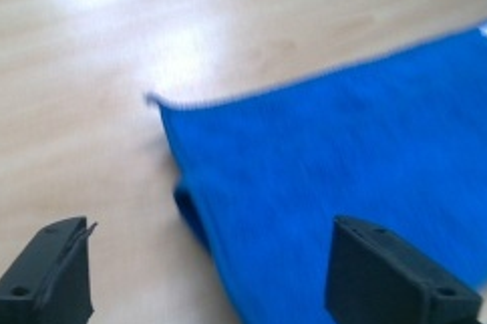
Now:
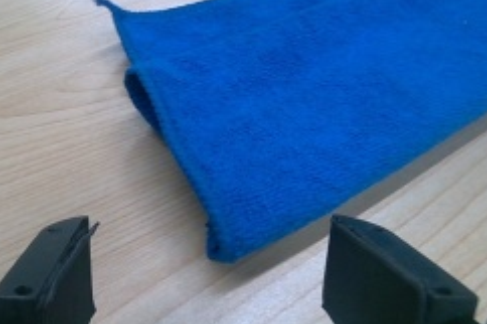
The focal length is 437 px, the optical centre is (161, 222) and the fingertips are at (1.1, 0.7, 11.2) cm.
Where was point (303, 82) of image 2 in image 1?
[351, 199]
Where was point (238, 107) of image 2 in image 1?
[286, 224]
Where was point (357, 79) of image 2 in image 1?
[404, 199]
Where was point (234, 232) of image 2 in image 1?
out of view
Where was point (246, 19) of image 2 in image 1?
[292, 117]
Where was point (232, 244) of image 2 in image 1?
out of view
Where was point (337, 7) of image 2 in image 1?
[381, 109]
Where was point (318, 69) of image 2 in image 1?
[366, 185]
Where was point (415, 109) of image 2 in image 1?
[463, 238]
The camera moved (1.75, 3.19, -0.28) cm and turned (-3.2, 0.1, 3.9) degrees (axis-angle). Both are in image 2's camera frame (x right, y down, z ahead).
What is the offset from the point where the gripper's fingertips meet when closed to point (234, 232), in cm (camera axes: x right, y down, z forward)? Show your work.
In image 1: out of view, so can't triangulate
Depth ~ 13.6 cm
Right of the camera = (x - centre x) * depth / focal length = (234 - 161) * 13.6 / 437 = 2.3 cm
Down from the camera = (y - centre y) * depth / focal length = (232 - 222) * 13.6 / 437 = 0.3 cm
From the fingertips = (right, down, depth) - fingertips = (2.3, 0.3, 13.6) - (1.1, 0.7, 11.2) = (1.2, -0.4, 2.4) cm
Between the fingers? no
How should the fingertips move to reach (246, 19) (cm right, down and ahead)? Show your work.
In image 1: (292, 117)
Lens distortion: small
Corrected for the turn = (292, 117) rotated by (3.2, -0.1, -3.9) degrees = (285, 82)
Shift in y = 82 - 19 = 63 px
Pixels from centre = 82 - 222 = -140 px
Depth = (focal length * move down - pixels from centre * move ahead) / shift = (437 * 3.19 - (-140) * (-0.28)) / 63 = (1394.03 - 39.2) / 63 = 1354.83 / 63 = 21.5 cm
Right of the camera = (x - centre x) * depth / focal length = (246 - 161) * 21.5 / 437 = 4.2 cm
Down from the camera = (y - centre y) * depth / focal length = (19 - 222) * 21.5 / 437 = -10.0 cm
From the fingertips = (right, down, depth) - fingertips = (4.2, -10.0, 21.5) - (1.1, 0.7, 11.2) = (3.1, -10.7, 10.3) cm
Between the fingers? no
